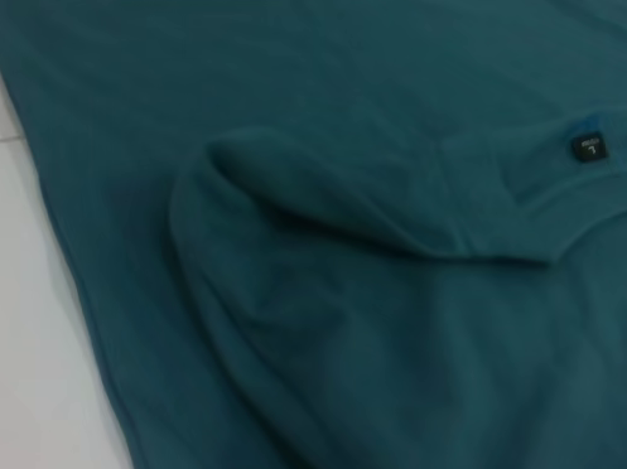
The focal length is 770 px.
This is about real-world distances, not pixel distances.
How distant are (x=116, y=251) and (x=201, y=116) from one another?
0.313 ft

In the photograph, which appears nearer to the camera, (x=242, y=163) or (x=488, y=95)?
(x=242, y=163)

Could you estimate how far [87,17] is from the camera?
40.4 centimetres

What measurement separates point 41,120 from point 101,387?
5.55 inches

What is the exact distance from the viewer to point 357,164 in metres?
0.355

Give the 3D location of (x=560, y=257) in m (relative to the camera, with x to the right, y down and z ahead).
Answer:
(0.107, 0.010, 0.340)

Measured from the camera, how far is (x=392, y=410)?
263mm

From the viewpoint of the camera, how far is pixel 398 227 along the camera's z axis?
32.6 cm

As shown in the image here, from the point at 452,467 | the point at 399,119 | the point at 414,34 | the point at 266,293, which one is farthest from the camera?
the point at 414,34

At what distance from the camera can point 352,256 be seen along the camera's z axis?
31.7cm

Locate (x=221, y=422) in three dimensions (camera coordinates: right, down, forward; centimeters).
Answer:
(-3.0, 6.2, 25.0)

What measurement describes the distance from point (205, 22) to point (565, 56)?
0.216 m

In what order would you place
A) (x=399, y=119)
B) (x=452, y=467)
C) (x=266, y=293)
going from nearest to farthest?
(x=452, y=467)
(x=266, y=293)
(x=399, y=119)

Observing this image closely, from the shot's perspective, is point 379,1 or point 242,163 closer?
point 242,163

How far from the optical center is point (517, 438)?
269mm

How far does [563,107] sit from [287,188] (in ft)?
0.597

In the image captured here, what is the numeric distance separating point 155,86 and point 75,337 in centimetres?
15.4

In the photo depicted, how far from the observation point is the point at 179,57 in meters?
0.394

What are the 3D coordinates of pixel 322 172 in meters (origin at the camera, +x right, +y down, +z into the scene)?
(0.004, -0.027, 0.335)

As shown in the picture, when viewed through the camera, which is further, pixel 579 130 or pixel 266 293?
pixel 579 130

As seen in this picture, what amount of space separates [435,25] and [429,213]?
0.583ft

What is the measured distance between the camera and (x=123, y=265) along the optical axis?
288 millimetres

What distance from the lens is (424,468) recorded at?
0.250m
